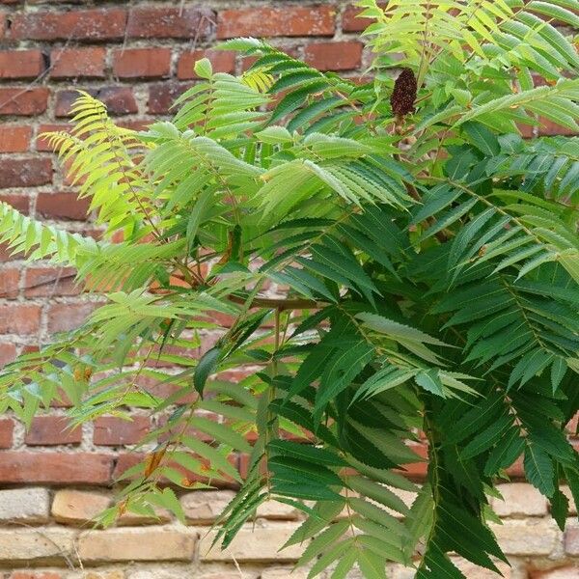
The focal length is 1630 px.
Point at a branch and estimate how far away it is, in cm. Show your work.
Location: (280, 303)
Edges: (230, 300), (328, 304)
Apparent span = sqrt((328 - 230)**2 + (304 - 300)**2) = 98 px
Physical span ~ 16.3 cm
Depth = focal length * physical span / apparent span = 1630 * 16.3 / 98 = 271.1 cm
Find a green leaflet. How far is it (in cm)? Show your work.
Location: (539, 469)
Edges: (530, 444), (549, 496)
Apparent span = sqrt((549 - 530)**2 + (496 - 444)**2) = 55 px
Physical span ~ 8.1 cm
Depth = focal length * physical span / apparent span = 1630 * 8.1 / 55 = 240.1 cm
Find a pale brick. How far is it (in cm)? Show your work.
Location: (138, 544)
Edges: (78, 546), (196, 542)
Apparent span = sqrt((196 - 78)**2 + (546 - 542)**2) = 118 px
Physical span ~ 29.5 cm
Depth = focal length * physical span / apparent span = 1630 * 29.5 / 118 = 407.5 cm
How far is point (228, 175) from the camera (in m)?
2.51
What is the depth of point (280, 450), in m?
2.49
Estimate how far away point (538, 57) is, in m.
2.69
